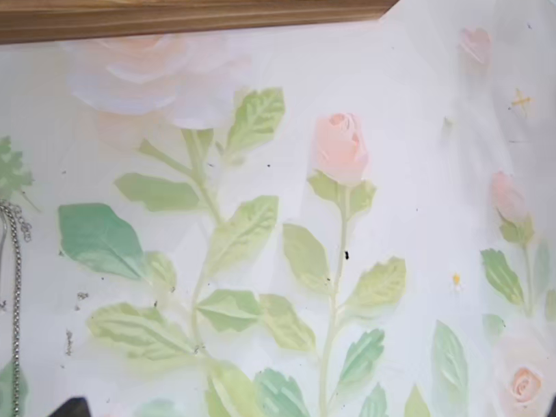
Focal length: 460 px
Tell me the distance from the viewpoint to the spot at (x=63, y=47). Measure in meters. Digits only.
0.270

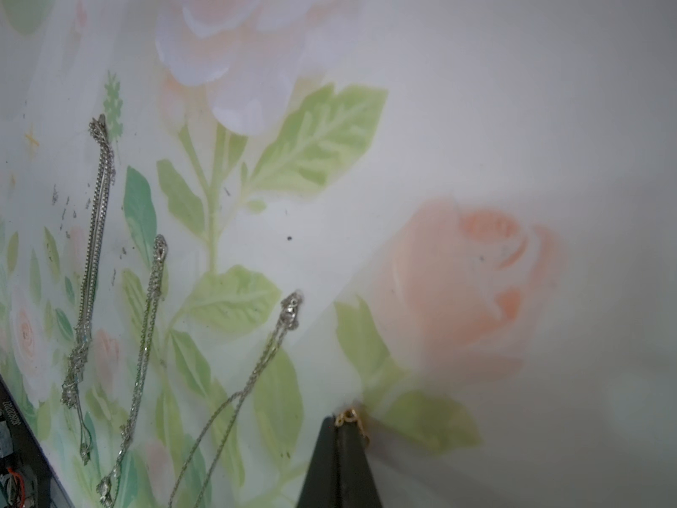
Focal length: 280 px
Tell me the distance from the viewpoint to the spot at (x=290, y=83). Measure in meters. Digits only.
0.103

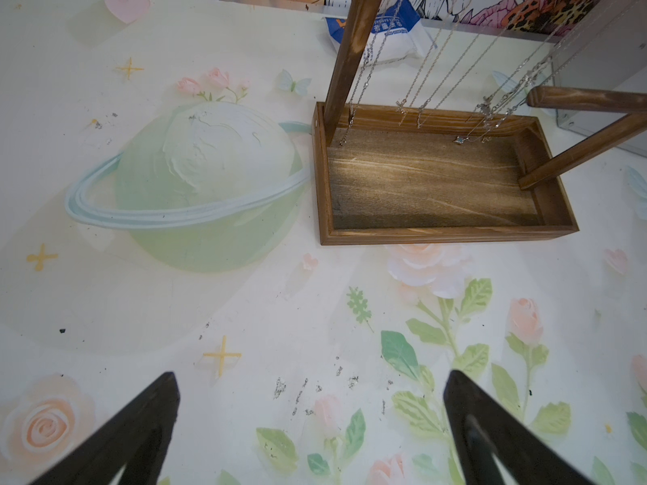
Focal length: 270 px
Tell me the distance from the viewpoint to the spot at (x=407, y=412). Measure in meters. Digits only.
0.270

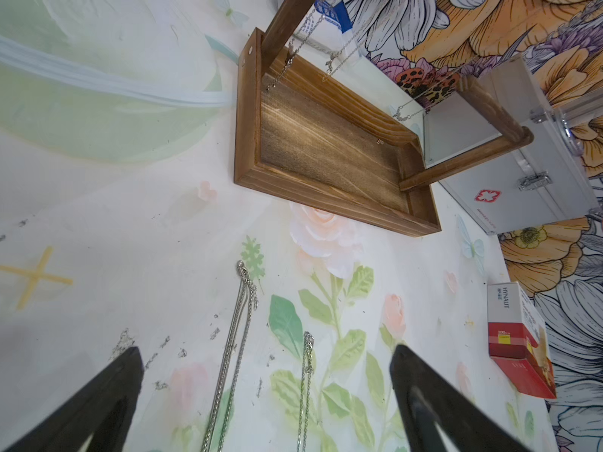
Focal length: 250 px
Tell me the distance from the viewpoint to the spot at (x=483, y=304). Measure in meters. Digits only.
0.500

